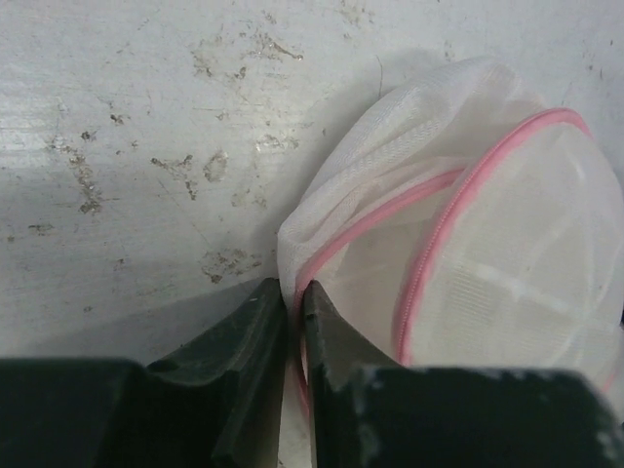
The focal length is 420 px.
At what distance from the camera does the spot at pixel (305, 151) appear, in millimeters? 157 millimeters
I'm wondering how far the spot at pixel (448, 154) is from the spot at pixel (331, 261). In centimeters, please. 7.0 centimeters
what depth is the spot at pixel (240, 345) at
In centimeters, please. 8.6 centimeters
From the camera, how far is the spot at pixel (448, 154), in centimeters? 17.5 centimeters
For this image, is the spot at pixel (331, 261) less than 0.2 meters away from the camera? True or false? true
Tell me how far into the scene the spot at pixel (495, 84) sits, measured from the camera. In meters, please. 0.178 meters
